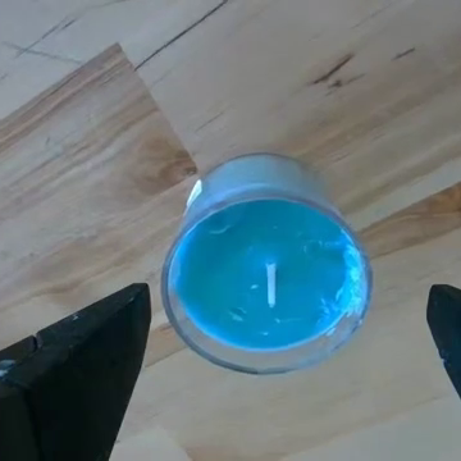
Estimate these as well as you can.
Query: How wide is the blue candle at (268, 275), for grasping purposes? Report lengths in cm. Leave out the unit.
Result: 4.6
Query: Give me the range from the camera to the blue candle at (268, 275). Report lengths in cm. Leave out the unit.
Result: 10.8
